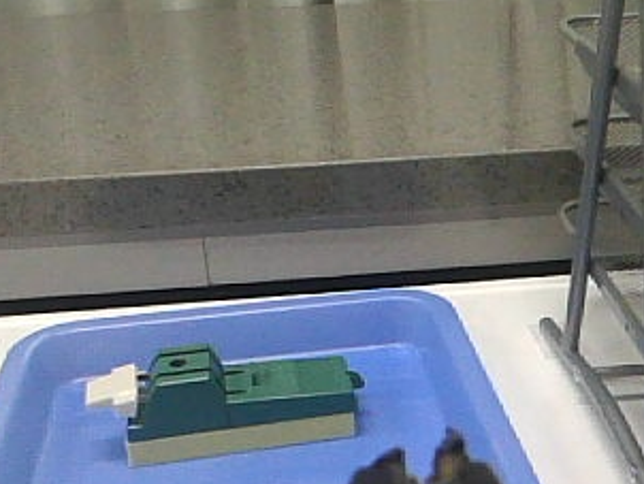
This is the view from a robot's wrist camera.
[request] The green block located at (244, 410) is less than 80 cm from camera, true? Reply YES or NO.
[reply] YES
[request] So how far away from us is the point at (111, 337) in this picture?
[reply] about 63.7 cm
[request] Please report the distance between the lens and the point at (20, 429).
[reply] about 56.1 cm
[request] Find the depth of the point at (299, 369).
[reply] about 57.0 cm
